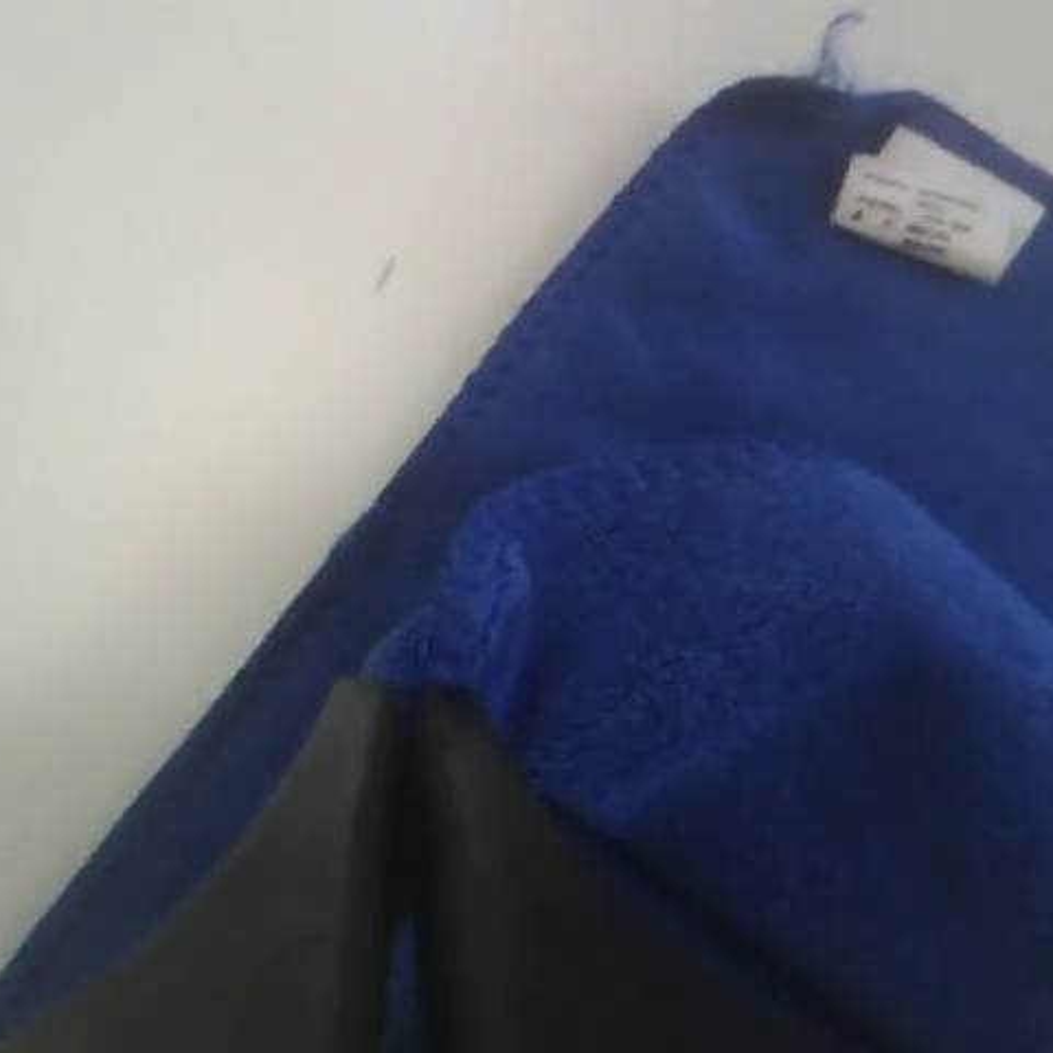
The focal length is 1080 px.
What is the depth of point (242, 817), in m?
0.17
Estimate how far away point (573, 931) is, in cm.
7.2
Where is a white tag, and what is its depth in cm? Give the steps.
Location: (931, 202)
Edge pixels: (849, 164), (1018, 249)
Size in pixels = sqrt((1018 - 849)^2 + (249 - 164)^2) = 189 px
True size: about 3.0 cm
Depth = focal length * true size / size in pixels = 1080 * 3.0 / 189 = 17.1 cm
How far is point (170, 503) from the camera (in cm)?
18.6
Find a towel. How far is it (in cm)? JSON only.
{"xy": [755, 637], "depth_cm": 15.9}
